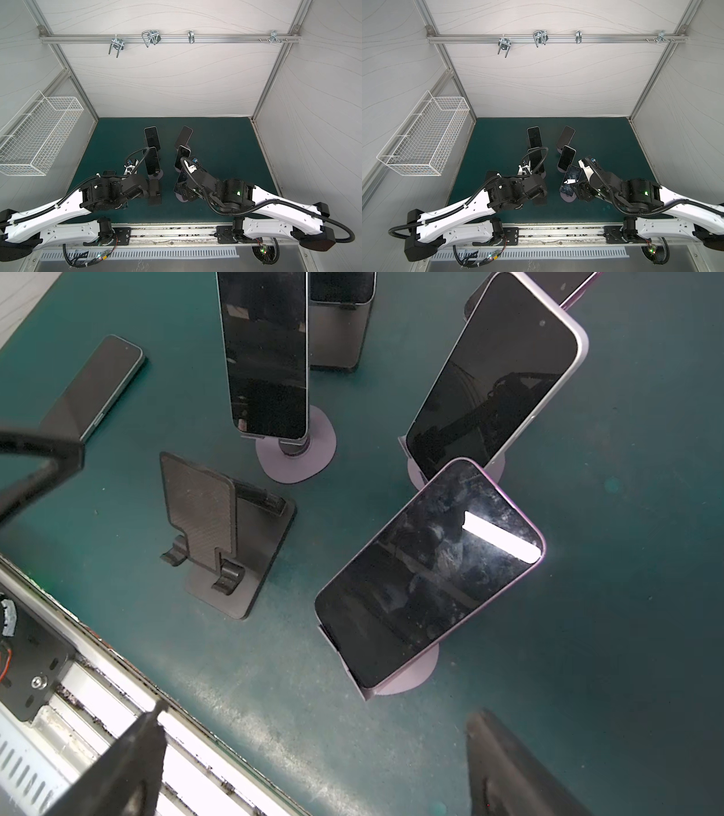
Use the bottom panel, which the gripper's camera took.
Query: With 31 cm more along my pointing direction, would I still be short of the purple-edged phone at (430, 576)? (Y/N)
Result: N
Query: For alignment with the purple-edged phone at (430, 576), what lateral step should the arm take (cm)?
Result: 7.2 cm to the right
